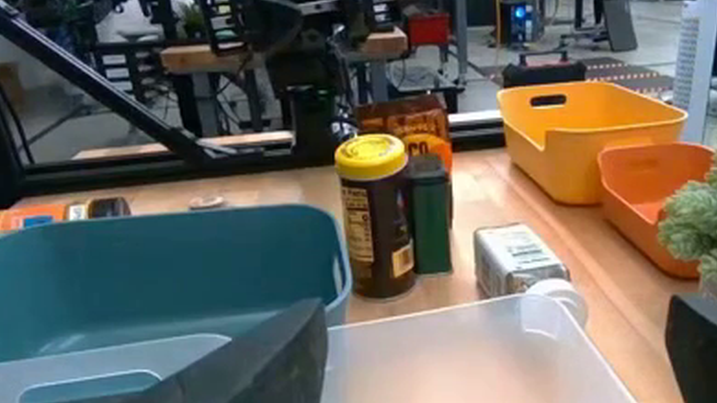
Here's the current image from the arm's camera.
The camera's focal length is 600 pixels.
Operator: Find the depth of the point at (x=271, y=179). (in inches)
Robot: 30 inches
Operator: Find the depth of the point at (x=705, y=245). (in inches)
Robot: 12 inches
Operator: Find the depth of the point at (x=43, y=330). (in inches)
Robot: 16 inches
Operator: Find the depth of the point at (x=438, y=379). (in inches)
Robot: 11 inches
